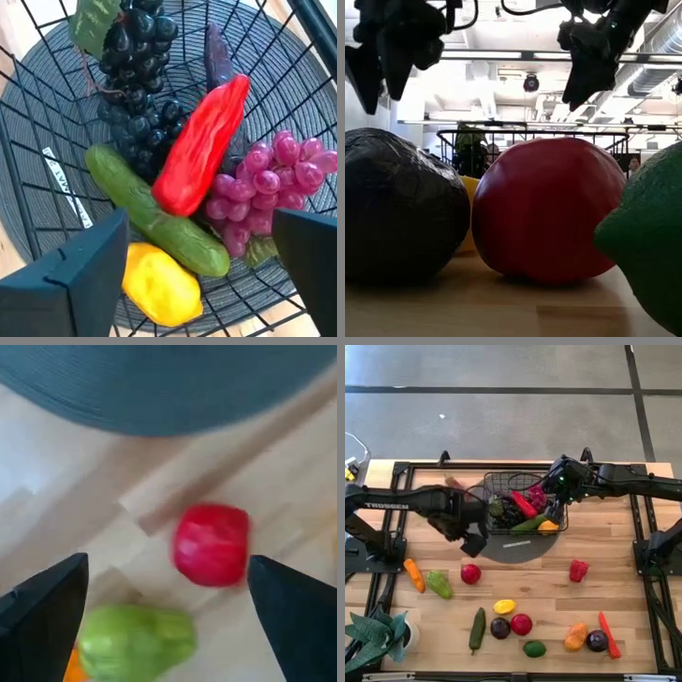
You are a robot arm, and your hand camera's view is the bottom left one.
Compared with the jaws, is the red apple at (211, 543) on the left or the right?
Right.
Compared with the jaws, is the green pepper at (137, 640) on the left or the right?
Left.
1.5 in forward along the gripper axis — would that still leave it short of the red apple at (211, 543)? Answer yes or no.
Yes.
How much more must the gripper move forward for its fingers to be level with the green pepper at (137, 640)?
About 9.4 cm.
